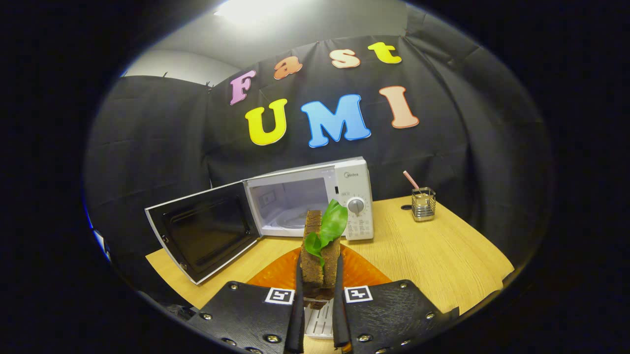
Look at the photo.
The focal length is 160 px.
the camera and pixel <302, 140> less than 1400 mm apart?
Yep.
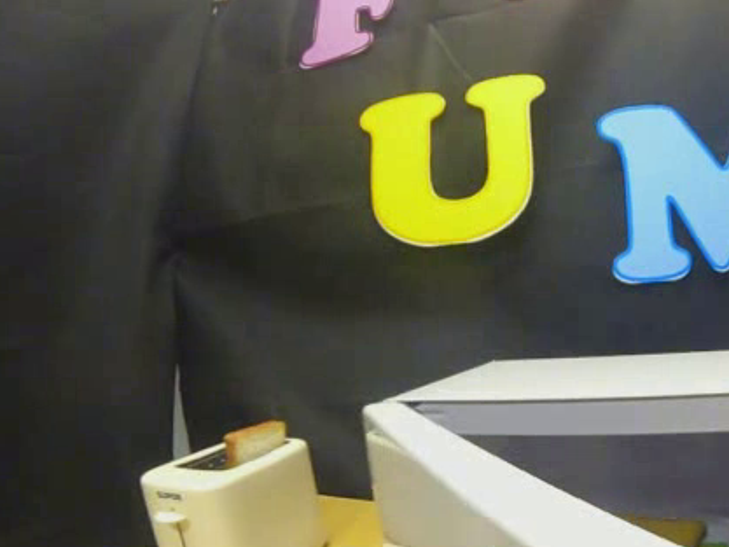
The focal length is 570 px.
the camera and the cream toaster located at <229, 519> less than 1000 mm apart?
Yep.
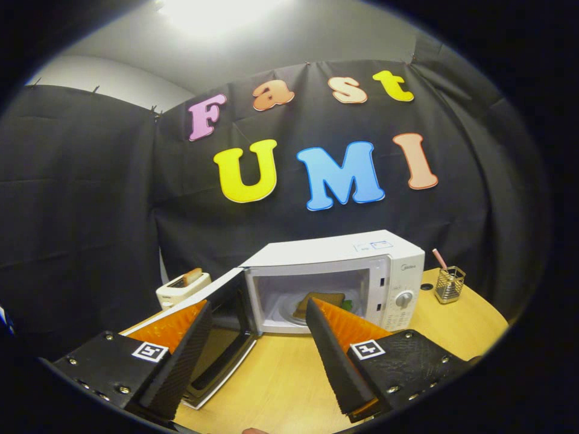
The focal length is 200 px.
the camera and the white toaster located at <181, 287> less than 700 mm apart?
Yep.
